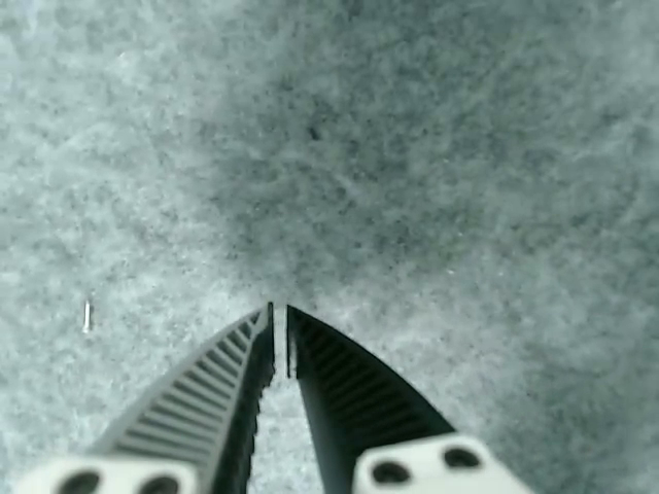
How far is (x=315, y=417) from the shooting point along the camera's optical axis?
9.2 centimetres

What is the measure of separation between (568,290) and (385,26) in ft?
0.28

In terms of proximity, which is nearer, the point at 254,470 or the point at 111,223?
the point at 111,223

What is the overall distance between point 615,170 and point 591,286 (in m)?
0.03

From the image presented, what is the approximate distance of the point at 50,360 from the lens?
0.472ft

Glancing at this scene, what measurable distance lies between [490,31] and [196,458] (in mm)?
109

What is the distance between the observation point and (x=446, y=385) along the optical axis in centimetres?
14.0

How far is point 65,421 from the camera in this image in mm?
151

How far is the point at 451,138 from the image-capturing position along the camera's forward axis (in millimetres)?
118

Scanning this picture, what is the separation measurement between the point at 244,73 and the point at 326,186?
0.114ft

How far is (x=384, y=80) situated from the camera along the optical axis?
115mm

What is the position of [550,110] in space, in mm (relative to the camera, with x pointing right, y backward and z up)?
(54, -115, 34)

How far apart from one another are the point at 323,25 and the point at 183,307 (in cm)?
8.6

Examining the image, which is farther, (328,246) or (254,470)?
(254,470)

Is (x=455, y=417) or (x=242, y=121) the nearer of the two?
(x=242, y=121)

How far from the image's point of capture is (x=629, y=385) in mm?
137

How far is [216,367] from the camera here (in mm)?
96

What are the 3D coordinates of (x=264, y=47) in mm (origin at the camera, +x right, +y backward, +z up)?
(-16, -114, 49)

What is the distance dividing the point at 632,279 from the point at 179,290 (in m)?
0.13

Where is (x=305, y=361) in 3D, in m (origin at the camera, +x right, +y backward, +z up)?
(-0.005, -0.102, -0.025)

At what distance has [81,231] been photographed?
0.13 m
